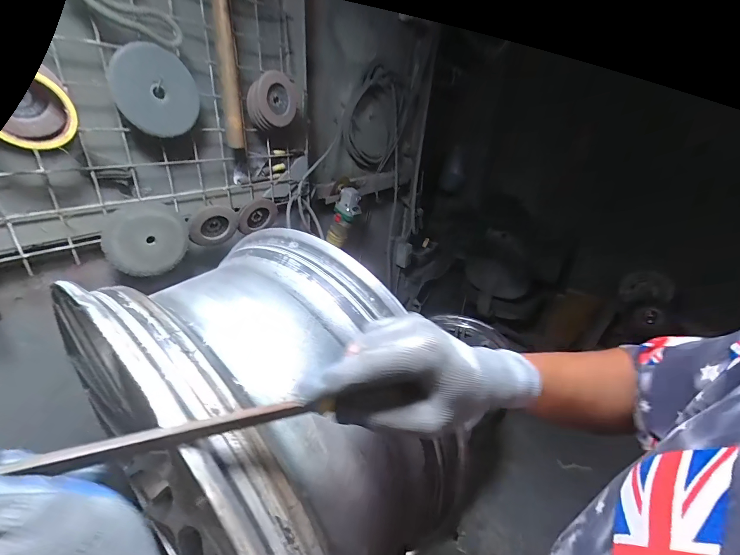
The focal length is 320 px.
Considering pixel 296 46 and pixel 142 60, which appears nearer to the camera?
pixel 142 60

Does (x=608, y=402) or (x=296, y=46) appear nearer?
(x=608, y=402)

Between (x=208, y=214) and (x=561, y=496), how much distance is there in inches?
60.31

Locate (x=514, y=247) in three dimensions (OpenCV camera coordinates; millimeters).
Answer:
(724, -148, 1627)

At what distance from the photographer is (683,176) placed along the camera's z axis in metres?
1.111

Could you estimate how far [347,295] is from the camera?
0.373 meters

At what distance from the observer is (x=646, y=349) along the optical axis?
0.345 metres

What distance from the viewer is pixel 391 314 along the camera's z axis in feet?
1.217

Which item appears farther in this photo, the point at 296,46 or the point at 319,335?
the point at 296,46

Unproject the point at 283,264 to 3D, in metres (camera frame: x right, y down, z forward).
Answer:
(-0.109, -0.017, 0.407)

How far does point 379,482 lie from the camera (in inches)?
12.50

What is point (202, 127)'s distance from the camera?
0.585 metres

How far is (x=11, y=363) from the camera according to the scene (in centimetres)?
52.2

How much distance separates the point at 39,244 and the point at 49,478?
0.457 meters

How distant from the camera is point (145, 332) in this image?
26.3 centimetres

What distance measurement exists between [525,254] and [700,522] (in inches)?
62.98

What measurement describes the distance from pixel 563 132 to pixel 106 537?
0.997 metres

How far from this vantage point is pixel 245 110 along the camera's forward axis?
636 millimetres

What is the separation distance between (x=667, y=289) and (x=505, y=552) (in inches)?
49.96

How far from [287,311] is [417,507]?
273mm

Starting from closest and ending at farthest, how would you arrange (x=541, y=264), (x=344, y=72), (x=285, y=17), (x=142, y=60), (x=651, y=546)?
1. (x=651, y=546)
2. (x=142, y=60)
3. (x=285, y=17)
4. (x=344, y=72)
5. (x=541, y=264)

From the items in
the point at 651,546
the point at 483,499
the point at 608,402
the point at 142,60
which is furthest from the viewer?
the point at 483,499

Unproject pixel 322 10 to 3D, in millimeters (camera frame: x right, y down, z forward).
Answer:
(-108, -605, 735)
